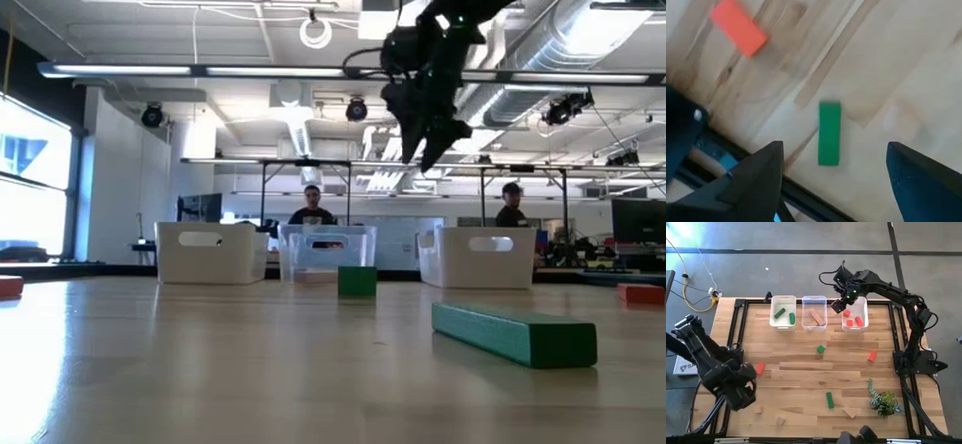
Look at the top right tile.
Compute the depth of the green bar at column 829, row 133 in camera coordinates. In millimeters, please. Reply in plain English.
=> From the viewpoint of this photo, the green bar at column 829, row 133 is 298mm away.
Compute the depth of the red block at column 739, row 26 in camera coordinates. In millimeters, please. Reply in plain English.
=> From the viewpoint of this photo, the red block at column 739, row 26 is 265mm away.
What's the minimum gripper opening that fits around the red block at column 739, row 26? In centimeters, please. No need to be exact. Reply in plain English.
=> From the image, the width of the red block at column 739, row 26 is estimated at 3cm.
